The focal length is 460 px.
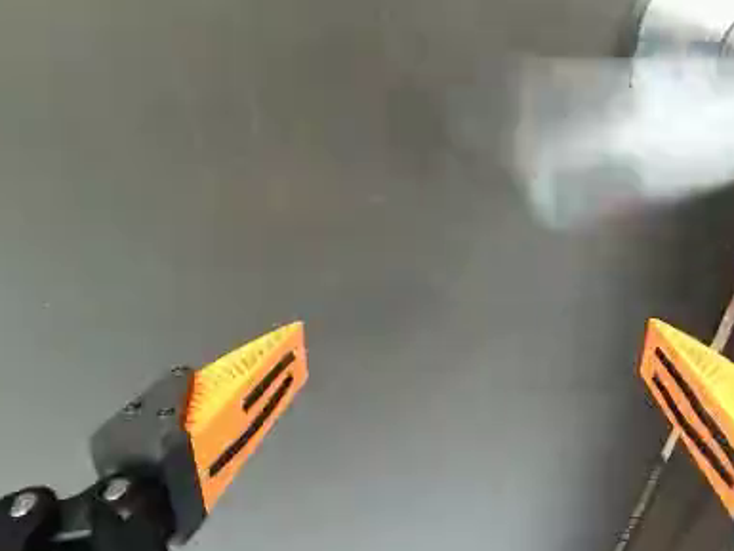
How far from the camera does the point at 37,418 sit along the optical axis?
8.30 inches

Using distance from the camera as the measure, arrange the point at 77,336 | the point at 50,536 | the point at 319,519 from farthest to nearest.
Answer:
the point at 319,519 → the point at 77,336 → the point at 50,536

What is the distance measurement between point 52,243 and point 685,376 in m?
0.206

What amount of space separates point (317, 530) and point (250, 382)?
0.563 ft

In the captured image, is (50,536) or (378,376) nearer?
(50,536)

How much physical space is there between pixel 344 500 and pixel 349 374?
3.42 inches

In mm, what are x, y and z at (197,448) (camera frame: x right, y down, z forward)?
(-41, 43, 132)

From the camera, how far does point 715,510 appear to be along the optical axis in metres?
0.279

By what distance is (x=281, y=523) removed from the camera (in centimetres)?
26.7

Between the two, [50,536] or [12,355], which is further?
[12,355]

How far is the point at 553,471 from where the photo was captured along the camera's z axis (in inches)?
10.12

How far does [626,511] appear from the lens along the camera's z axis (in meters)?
0.297

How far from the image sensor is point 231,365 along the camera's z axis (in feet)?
0.480

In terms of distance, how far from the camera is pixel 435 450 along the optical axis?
0.236 meters

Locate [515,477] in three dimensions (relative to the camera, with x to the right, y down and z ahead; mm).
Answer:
(83, 112, 255)

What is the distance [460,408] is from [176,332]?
128 millimetres

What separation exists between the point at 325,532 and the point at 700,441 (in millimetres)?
212

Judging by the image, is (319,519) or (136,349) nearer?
(136,349)

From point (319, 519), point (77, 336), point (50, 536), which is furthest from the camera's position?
point (319, 519)

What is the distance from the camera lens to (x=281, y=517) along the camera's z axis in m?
0.264

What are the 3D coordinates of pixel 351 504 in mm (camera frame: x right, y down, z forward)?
(-6, 120, 261)

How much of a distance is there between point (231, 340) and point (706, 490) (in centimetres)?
31.0

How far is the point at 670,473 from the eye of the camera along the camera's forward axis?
274mm
